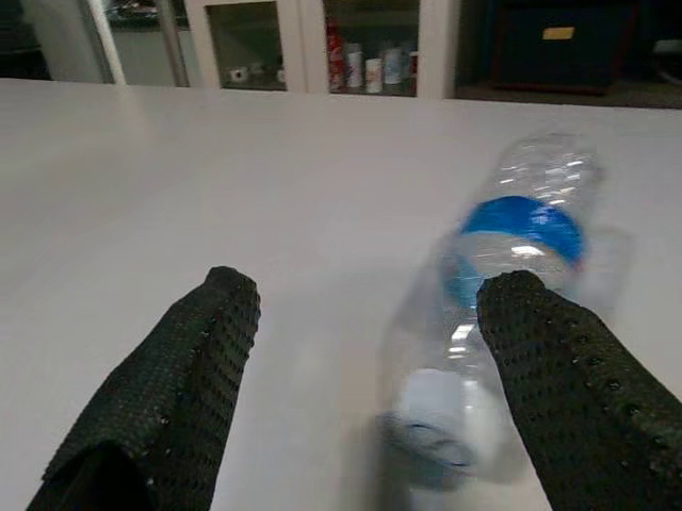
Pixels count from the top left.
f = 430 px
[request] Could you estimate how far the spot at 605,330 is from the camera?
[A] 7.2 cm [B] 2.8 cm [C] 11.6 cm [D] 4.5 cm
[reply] A
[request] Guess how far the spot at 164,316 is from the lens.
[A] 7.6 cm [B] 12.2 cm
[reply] A
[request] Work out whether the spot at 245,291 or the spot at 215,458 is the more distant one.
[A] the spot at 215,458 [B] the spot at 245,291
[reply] B
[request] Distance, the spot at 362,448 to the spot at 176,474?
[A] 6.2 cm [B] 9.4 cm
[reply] B
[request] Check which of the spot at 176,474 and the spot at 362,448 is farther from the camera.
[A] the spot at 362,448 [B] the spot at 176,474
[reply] A
